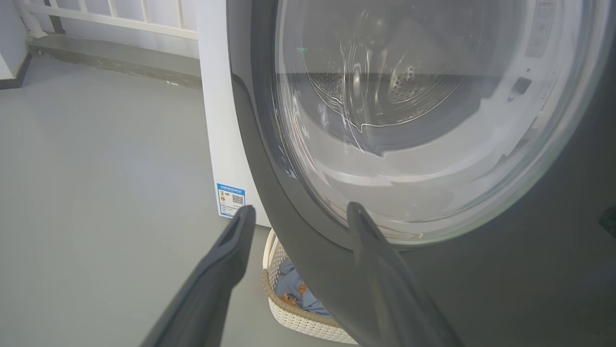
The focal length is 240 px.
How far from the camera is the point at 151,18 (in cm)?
103.1

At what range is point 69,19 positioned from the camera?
1.120 meters

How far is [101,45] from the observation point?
1160 millimetres

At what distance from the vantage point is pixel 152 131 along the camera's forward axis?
83.8 centimetres

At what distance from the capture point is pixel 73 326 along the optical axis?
0.383 meters

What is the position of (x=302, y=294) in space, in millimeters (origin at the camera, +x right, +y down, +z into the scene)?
(-9, 231, 440)

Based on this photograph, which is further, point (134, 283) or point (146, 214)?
point (146, 214)

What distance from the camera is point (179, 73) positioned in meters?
1.068

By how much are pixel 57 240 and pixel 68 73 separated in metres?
1.050

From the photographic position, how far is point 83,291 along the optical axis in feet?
1.407

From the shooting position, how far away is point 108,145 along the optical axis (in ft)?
2.435

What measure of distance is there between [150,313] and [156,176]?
383 millimetres

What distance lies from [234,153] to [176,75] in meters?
0.873

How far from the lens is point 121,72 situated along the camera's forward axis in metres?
1.143

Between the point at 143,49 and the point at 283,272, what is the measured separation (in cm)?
134.2

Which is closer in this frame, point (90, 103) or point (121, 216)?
point (121, 216)

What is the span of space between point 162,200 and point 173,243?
14.3 centimetres

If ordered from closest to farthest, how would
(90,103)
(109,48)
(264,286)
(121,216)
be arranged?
(264,286) < (121,216) < (90,103) < (109,48)

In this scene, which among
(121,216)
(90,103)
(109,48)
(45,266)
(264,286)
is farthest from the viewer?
(109,48)

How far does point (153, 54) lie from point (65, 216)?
954 mm

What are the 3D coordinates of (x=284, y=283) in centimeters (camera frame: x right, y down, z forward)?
(-4.5, 22.4, 46.8)

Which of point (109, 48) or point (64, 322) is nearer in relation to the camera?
point (64, 322)

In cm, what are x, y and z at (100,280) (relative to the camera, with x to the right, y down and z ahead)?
(-40.2, 21.5, 44.9)
